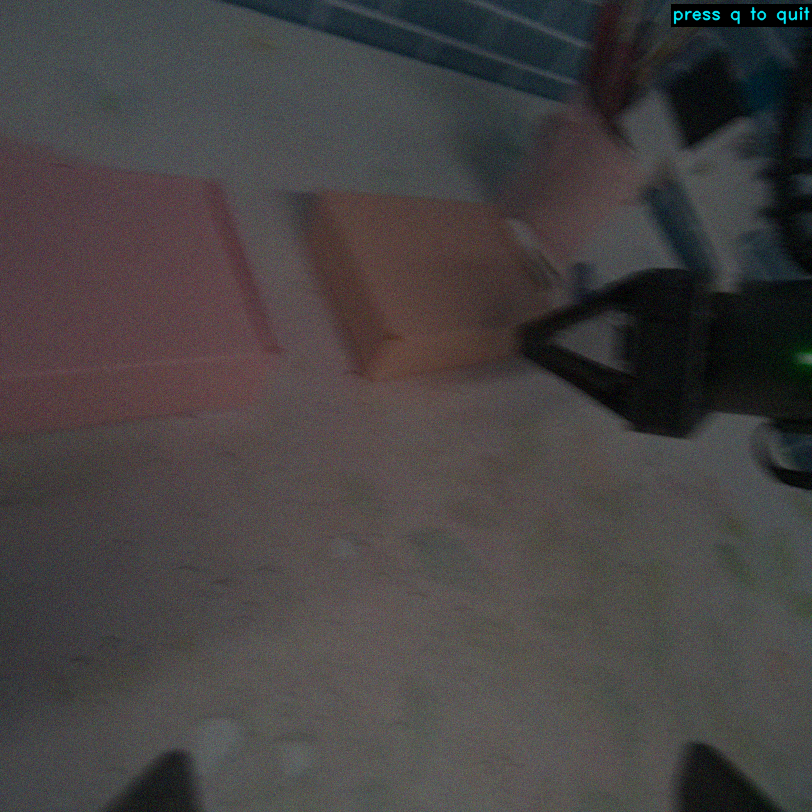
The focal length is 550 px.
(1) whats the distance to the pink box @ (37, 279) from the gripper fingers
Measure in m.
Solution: about 0.240m
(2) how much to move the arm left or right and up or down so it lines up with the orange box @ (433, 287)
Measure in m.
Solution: right 0.005m, then up 0.016m
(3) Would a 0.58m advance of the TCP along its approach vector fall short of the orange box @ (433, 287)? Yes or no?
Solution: no
